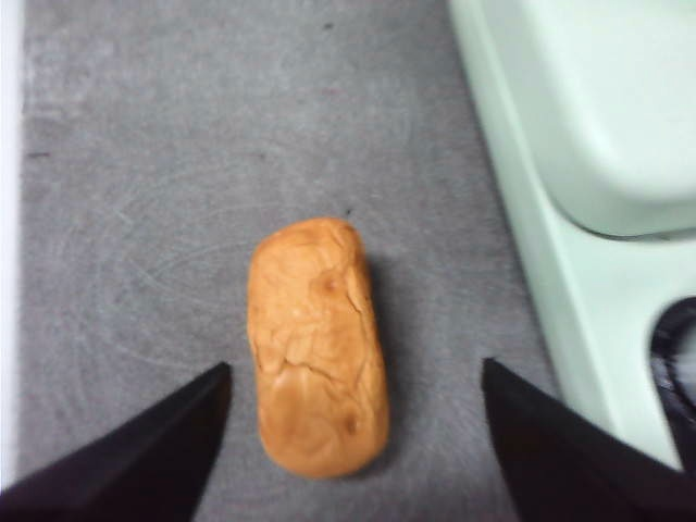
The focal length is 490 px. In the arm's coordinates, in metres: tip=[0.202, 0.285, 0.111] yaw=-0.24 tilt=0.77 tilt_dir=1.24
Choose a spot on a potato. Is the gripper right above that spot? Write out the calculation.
Potato: pixel (318, 343)
Spot straight below the gripper: (347, 397)
Gap right in the picture ≈ -0.010 m
Gap up in the picture ≈ 0.016 m
Picture right, in the arm's axes = (cos(yaw), sin(yaw)) = (cos(-0.24), sin(-0.24)) = (0.971, -0.238)
Picture up, in the arm's axes = (-sin(yaw), cos(yaw)) = (0.238, 0.971)
Move = gap right × picture right + gap up × picture up = -0.010 × (0.971, -0.238) + 0.016 × (0.238, 0.971) = (-0.006, 0.018) m
Goal = tip + move = (0.202, 0.285) + (-0.006, 0.018) = (0.196, 0.303) m
Distance to move = √((-0.006)² + 0.018²) = 0.019 m
Lined up (within 0.02 m)? 0.019 < 0.02, so yes
